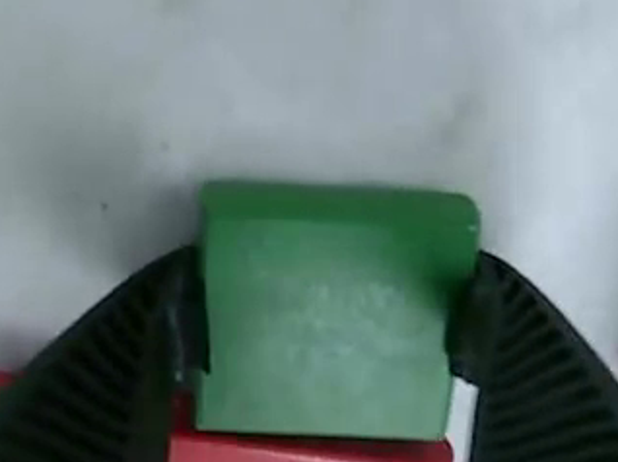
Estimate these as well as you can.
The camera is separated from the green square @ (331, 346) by 11.6 cm.
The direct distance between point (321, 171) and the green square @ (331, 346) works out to 2.3 cm.
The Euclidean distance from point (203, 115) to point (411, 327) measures 3.8 cm.
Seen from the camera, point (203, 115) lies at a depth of 10.7 cm.
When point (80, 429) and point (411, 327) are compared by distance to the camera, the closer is point (80, 429).
